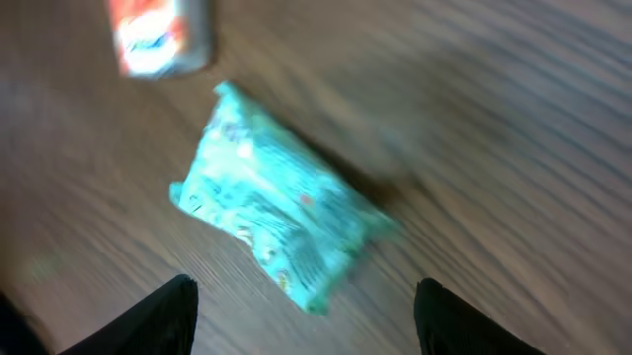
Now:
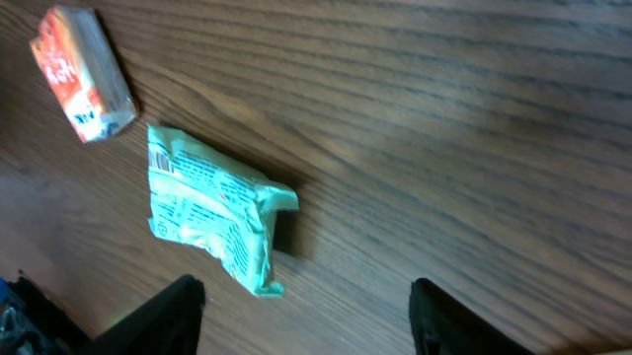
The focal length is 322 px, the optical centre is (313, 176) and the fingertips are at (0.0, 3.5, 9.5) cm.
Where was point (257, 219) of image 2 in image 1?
[355, 240]
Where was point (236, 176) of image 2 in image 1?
[341, 188]
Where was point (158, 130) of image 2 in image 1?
[238, 97]
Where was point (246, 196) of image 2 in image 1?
[353, 214]
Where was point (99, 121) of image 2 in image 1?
[168, 58]
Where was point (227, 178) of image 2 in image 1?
[330, 186]
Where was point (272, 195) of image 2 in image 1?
[382, 223]
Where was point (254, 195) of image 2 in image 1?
[367, 217]
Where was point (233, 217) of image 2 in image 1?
[308, 224]
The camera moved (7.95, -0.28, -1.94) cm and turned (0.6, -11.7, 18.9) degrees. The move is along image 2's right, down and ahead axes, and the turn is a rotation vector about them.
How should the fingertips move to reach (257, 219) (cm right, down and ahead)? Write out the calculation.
Match in image 1: (355, 240)
Lens distortion: small
With the camera's turn undone = (355, 240) rotated by (-0.6, 11.7, -18.9) degrees = (444, 218)
Parallax in x = 444 - 257 = 187 px
Pixels from centre = 444 - 313 = 131 px
Depth = (focal length * move right - pixels from centre * move ahead) / parallax = (322 * 7.95 - 131 * (-1.94)) / 187 = (2559.9 - (-254.14)) / 187 = 2814.04 / 187 = 15.0 cm
Right of the camera = (x - centre x) * depth / focal length = (257 - 313) * 15.0 / 322 = -2.6 cm
Down from the camera = (y - centre y) * depth / focal length = (219 - 176) * 15.0 / 322 = 2.0 cm
From the fingertips = (right, down, depth) - fingertips = (-2.6, 2.0, 15.0) - (0.0, 3.5, 9.5) = (-2.6, -1.5, 5.5) cm
Between the fingers? no
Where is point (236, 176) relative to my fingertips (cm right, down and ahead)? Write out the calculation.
Match in image 1: (341, 188)
Lens distortion: small
With the camera's turn undone = (341, 188) rotated by (-0.6, 11.7, -18.9) degrees = (411, 171)
Parallax in x = 411 - 236 = 175 px
Pixels from centre = 411 - 313 = 98 px
Depth = (focal length * move right - pixels from centre * move ahead) / parallax = (322 * 7.95 - 98 * (-1.94)) / 175 = (2559.9 - (-190.12)) / 175 = 2750.02 / 175 = 15.7 cm
Right of the camera = (x - centre x) * depth / focal length = (236 - 313) * 15.7 / 322 = -3.8 cm
Down from the camera = (y - centre y) * depth / focal length = (176 - 176) * 15.7 / 322 = 0.0 cm
From the fingertips = (right, down, depth) - fingertips = (-3.8, 0.0, 15.7) - (0.0, 3.5, 9.5) = (-3.8, -3.5, 6.2) cm
Between the fingers? no
